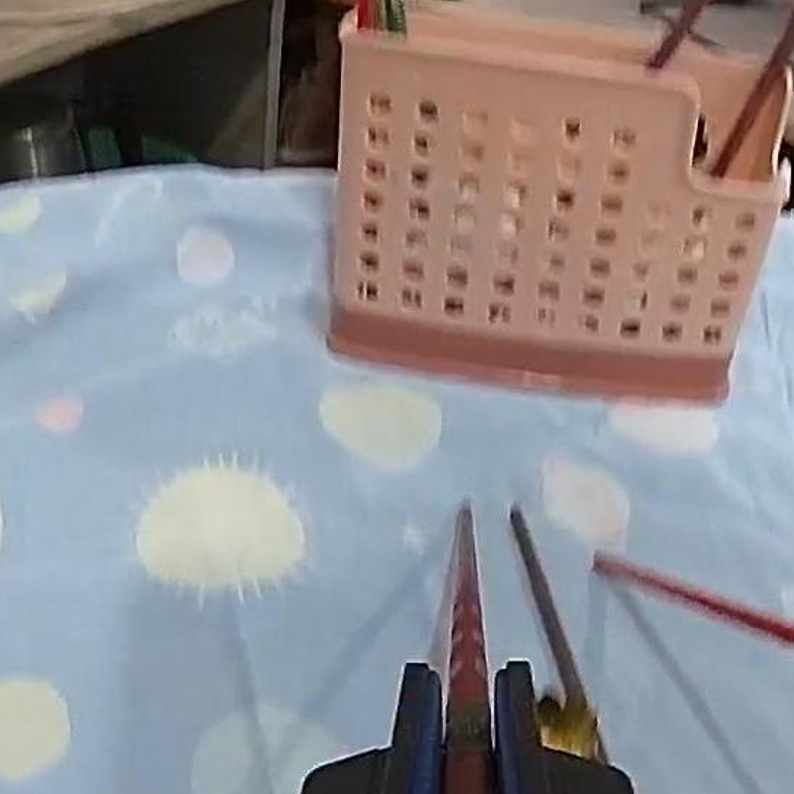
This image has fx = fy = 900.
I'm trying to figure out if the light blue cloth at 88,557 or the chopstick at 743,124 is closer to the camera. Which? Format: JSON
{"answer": "light blue cloth"}
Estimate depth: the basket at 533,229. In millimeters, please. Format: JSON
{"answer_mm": 352}
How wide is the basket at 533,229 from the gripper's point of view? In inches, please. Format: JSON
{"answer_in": 7.1}
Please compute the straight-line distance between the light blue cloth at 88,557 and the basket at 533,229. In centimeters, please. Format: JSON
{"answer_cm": 21.2}
